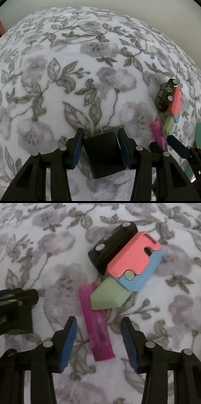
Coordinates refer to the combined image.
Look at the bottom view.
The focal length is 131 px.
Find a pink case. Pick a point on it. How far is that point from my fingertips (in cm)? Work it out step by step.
Where the fingertips would meet: at (98, 321), depth ~ 12.9 cm
Pink case: at (97, 326), depth ~ 11.9 cm
Ahead = object depth - fingertip depth = 11.9 - 12.9 = -1.0 cm
Right of the fingertips ~ -0.1 cm
Down from the fingertips ~ 0.3 cm
Straight-line distance = sqrt(ahead**2 + right**2 + down**2) = sqrt((-1.0)**2 + (-0.1)**2 + 0.3**2) = 1.0 cm
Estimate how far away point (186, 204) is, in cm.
18.3
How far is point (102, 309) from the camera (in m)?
0.137
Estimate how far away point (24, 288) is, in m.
0.164
